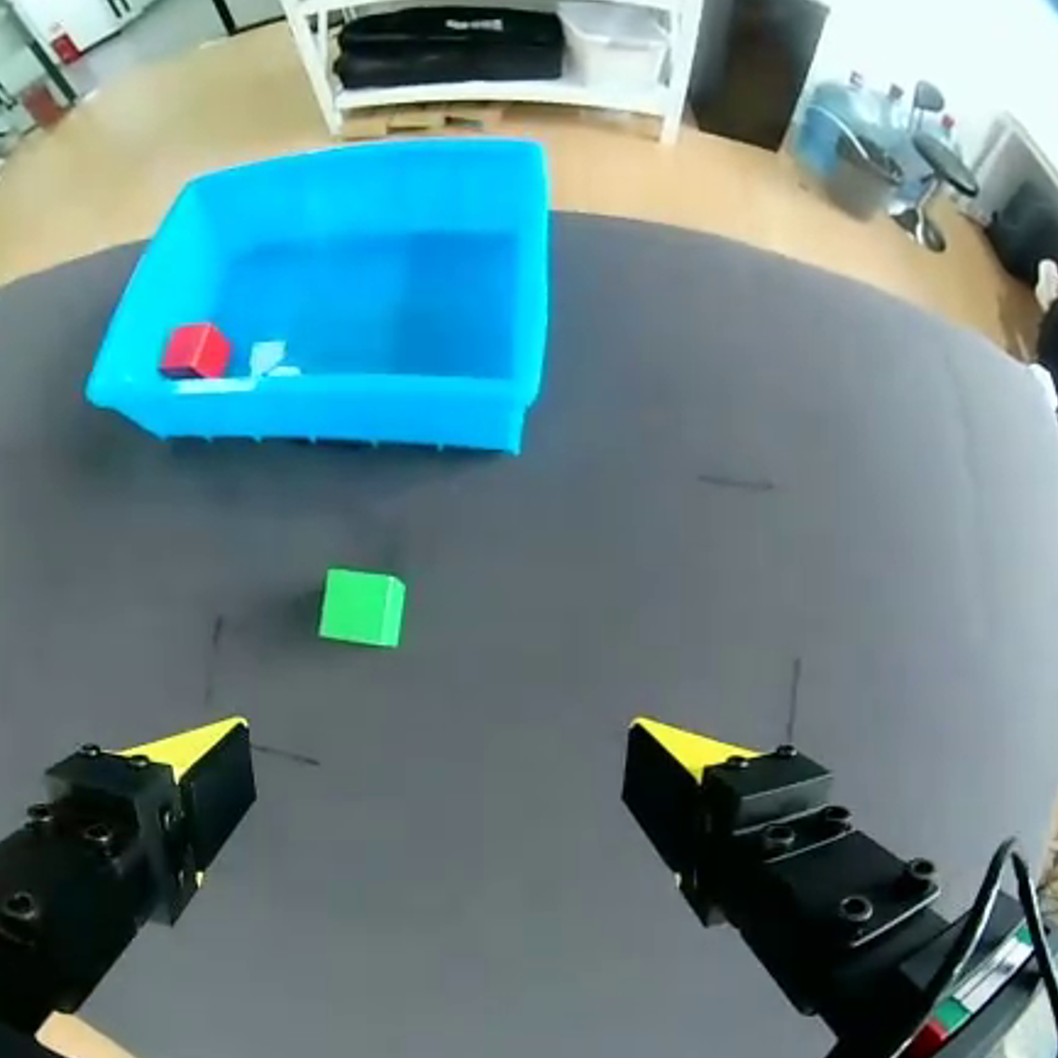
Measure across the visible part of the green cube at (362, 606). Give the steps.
True size ≈ 3.0 cm
Edge pixels: (358, 643), (367, 572)
Apparent size = √((367 − 358)² + (643 − 572)²) = 72 px
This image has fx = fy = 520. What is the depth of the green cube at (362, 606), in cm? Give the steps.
Depth = focal length × true size ÷ apparent size = 520 × 3.0 ÷ 72 = 21.7 cm
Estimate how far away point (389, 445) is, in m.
0.260
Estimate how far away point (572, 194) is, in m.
1.122
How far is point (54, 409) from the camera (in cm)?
29.4
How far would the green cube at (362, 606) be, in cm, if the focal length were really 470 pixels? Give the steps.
Depth = focal length × true size ÷ apparent size = 470 × 3.0 ÷ 72 = 19.6 cm
